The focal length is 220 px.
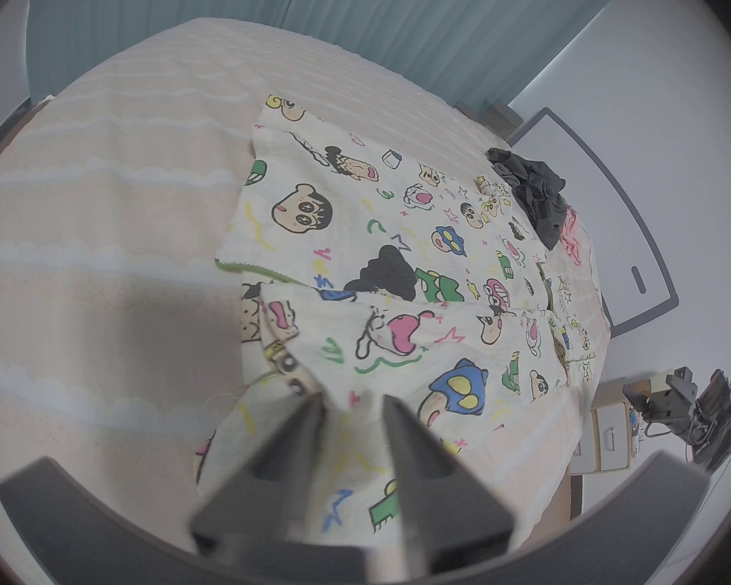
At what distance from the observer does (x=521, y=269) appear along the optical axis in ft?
1.069

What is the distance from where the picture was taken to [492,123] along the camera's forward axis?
133.1cm

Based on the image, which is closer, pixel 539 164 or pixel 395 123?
pixel 395 123

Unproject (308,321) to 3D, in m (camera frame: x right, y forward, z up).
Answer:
(-0.027, 0.103, -0.014)

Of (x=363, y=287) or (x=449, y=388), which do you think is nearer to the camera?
(x=449, y=388)

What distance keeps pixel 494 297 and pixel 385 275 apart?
15.5 centimetres

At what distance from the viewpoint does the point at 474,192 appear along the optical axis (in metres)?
0.344

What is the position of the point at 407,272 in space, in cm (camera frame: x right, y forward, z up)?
(2.8, 15.0, 1.4)

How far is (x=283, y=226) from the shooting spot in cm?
13.0

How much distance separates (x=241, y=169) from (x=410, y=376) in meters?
0.183

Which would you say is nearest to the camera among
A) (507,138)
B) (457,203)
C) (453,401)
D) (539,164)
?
(453,401)

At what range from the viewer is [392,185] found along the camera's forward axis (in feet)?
0.756

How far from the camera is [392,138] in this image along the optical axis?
0.306 meters

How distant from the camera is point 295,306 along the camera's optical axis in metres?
0.104

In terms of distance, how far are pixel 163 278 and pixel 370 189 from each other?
0.608 ft

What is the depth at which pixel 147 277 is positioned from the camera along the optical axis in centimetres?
8.7

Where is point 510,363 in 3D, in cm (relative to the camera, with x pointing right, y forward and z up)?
(13.7, 18.5, -6.8)

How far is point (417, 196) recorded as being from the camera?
0.242 metres

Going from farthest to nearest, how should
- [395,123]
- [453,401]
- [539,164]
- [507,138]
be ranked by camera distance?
[507,138] > [539,164] > [395,123] > [453,401]

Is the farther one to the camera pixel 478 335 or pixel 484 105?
pixel 484 105

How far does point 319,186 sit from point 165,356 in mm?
148

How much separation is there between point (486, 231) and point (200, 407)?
1.145ft

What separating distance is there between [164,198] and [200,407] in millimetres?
131
